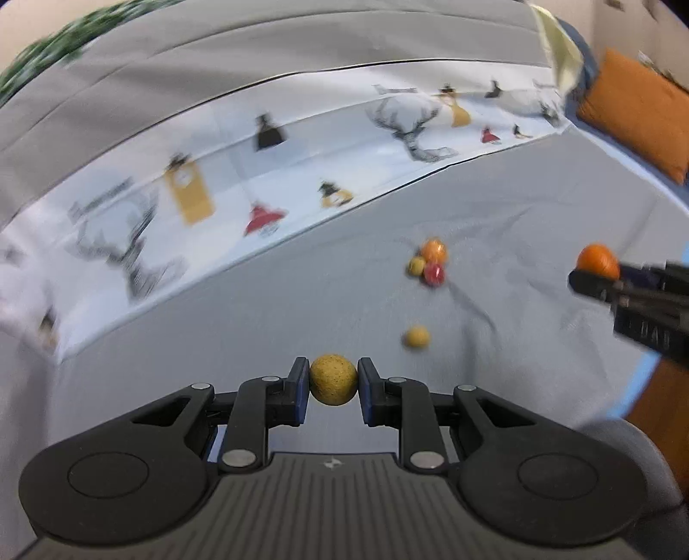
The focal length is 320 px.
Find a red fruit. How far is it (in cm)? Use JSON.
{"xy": [434, 273], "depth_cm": 41.6}
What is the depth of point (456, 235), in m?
0.480
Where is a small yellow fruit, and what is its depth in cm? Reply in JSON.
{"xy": [417, 337], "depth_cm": 36.0}
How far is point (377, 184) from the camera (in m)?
0.591
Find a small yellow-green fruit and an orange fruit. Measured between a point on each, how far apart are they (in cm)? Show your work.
Small yellow-green fruit: pixel (333, 380), depth ≈ 12.8 cm
Orange fruit: pixel (597, 259), depth ≈ 18.0 cm
Gap in the image plane ≈ 20.5 cm
Depth gap = 18.0 - 12.8 = 5.2 cm
Total distance = √(gap in the image plane² + depth gap²) = √(20.5² + 5.2²) = 21.1 cm
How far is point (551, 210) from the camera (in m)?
0.498
